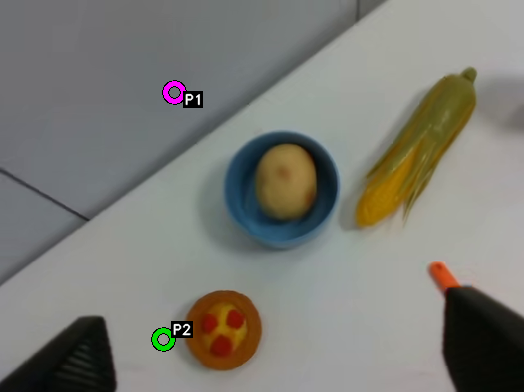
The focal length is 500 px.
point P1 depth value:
0.501 meters.
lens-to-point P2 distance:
0.486 meters.
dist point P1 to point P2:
0.244 meters.
